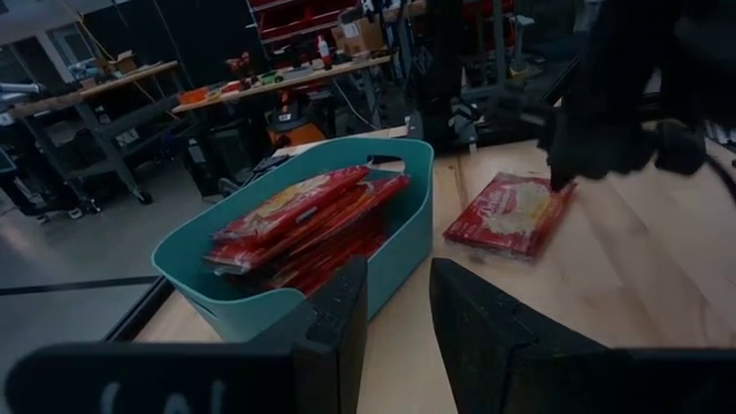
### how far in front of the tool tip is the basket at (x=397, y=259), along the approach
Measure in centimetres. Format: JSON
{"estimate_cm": 22.9}

